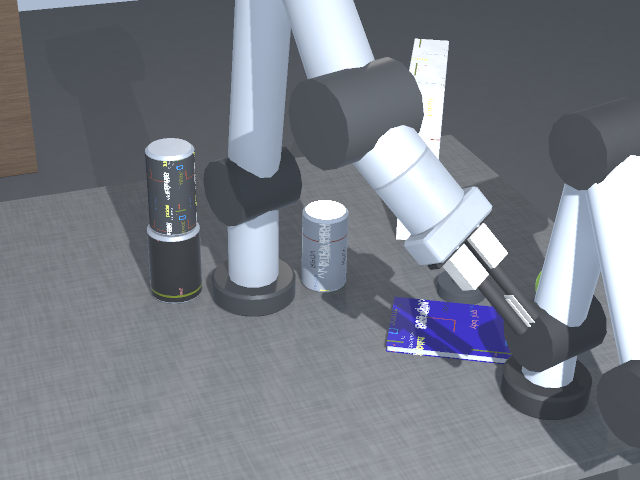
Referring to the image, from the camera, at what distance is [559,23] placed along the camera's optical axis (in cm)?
554.8

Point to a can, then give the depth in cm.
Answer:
(175, 266), 150.1 cm

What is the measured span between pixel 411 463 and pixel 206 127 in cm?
320.1

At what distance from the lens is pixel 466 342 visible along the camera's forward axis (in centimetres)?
145.4

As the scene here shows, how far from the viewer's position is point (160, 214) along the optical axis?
57.68 inches

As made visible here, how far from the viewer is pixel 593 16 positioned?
566.0 centimetres

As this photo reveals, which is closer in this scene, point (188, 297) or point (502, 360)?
point (502, 360)

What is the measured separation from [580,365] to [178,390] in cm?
51.3

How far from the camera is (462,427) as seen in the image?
1.317 meters

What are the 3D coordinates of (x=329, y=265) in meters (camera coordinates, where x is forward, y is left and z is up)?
(1.545, -0.014, -0.037)

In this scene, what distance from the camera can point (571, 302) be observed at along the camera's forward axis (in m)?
1.261

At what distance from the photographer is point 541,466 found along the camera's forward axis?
125.9 cm

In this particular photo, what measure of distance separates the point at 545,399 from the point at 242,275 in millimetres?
454

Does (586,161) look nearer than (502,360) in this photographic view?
Yes

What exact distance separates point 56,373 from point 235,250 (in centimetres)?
29.2

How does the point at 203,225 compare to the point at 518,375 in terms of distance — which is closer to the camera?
the point at 518,375

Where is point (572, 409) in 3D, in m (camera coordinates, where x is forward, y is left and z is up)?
(1.326, -0.311, -0.209)

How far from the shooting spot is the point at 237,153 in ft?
4.636
